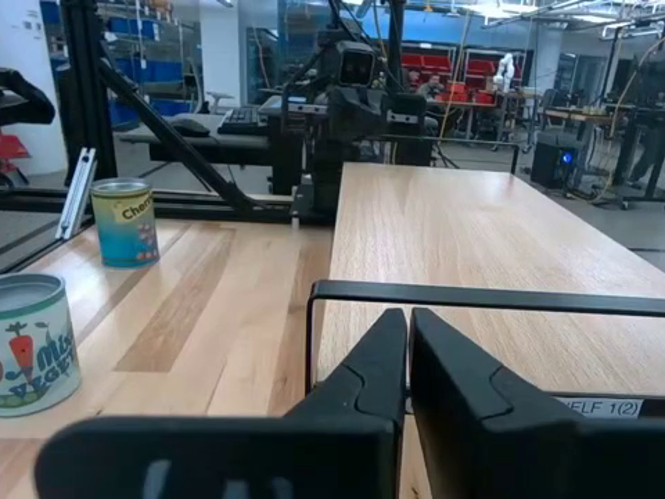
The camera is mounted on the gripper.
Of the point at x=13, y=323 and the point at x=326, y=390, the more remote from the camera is the point at x=13, y=323.
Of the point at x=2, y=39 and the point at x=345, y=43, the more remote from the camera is the point at x=2, y=39.
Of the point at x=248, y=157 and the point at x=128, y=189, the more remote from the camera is the point at x=248, y=157.
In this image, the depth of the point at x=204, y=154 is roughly 1170mm.
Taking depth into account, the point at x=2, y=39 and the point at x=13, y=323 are 3733mm apart.
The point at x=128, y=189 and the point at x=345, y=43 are 325mm apart.
